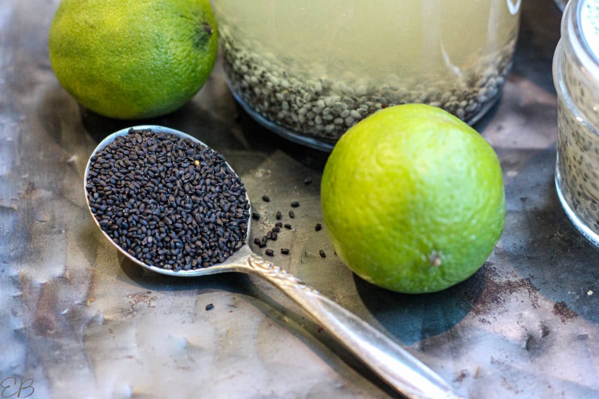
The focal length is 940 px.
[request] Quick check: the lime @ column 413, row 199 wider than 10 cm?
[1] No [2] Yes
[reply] 1
